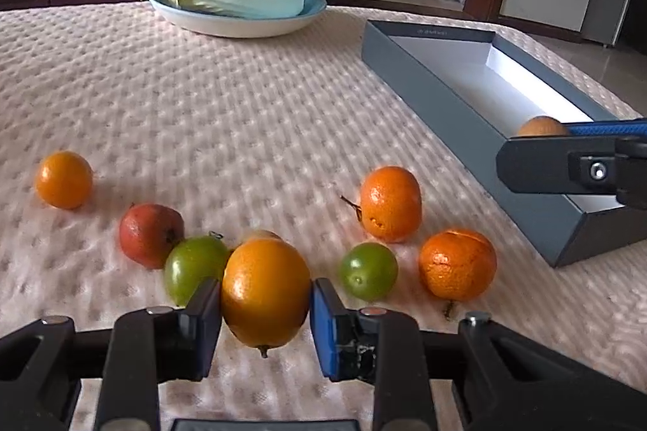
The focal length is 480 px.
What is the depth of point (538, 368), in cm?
7.6
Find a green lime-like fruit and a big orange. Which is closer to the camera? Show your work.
Green lime-like fruit: pixel (369, 272), depth ≈ 20.6 cm
Big orange: pixel (266, 283), depth ≈ 13.9 cm
Depths: 13.9 < 20.6
Closer: big orange
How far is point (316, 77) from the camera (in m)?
0.416
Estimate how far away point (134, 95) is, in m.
0.357
